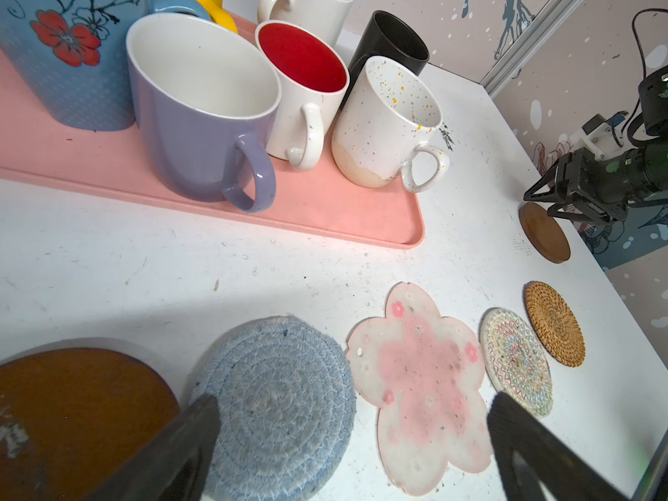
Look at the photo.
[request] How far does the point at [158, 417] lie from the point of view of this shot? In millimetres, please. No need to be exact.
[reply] 157 millimetres
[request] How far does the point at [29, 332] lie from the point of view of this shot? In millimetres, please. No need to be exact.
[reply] 161 millimetres
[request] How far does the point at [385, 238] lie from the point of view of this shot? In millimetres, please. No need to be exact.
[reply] 298 millimetres
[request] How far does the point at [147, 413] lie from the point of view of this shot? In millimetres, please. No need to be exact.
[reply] 156 millimetres
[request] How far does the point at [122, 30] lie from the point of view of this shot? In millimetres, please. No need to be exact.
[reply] 166 millimetres
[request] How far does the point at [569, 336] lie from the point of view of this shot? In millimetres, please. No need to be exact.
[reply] 360 millimetres
